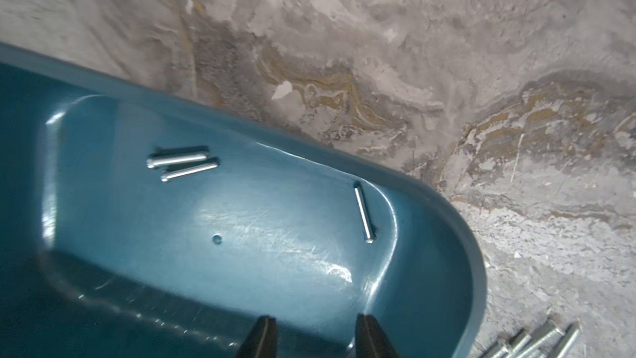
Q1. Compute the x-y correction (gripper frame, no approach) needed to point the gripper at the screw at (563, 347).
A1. Shift 16.2 centimetres right and 9.0 centimetres down.

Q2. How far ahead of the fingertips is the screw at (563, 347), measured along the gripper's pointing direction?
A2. 5.4 centimetres.

